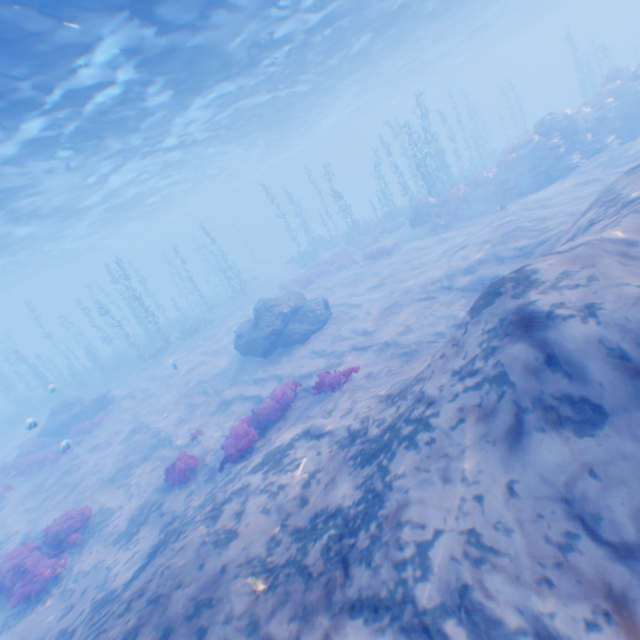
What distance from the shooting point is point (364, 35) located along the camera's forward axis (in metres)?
21.9

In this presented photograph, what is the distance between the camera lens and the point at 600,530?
3253mm

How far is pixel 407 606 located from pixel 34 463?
22.2 m

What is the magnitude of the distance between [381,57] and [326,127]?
71.0 feet

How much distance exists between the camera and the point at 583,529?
10.8 ft

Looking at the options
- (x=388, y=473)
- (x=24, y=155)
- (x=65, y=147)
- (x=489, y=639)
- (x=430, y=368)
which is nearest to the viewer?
(x=489, y=639)

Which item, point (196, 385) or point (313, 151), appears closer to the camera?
point (196, 385)

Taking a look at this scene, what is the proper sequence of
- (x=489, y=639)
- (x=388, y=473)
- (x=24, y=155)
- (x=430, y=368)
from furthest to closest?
(x=24, y=155) > (x=430, y=368) > (x=388, y=473) > (x=489, y=639)

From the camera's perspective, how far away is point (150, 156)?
24.5 metres

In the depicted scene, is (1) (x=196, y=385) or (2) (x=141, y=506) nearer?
(2) (x=141, y=506)

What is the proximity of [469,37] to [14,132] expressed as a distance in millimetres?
44027

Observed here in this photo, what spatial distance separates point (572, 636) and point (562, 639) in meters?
0.09

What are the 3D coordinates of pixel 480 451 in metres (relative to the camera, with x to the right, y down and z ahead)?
(1.83, 1.49, 4.09)

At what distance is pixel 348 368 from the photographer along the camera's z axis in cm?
1108

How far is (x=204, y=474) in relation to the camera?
10.7 m

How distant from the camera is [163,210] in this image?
4910cm

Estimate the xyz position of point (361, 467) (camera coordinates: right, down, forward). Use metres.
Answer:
(0.62, 2.19, 5.38)

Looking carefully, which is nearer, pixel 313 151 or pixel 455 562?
pixel 455 562

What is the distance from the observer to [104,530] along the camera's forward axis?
1081cm

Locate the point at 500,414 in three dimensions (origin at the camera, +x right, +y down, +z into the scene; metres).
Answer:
(2.09, 1.08, 4.13)

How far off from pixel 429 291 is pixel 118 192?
27777 millimetres

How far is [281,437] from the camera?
29.4 feet

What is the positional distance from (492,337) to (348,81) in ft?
110
